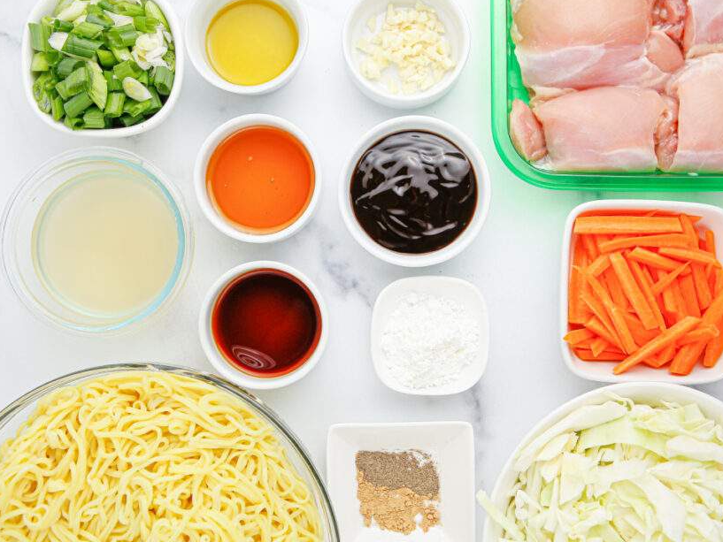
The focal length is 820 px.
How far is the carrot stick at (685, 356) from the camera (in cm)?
48.7
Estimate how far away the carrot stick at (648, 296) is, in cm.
49.2
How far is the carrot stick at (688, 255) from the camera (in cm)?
48.6
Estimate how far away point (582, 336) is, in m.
0.488
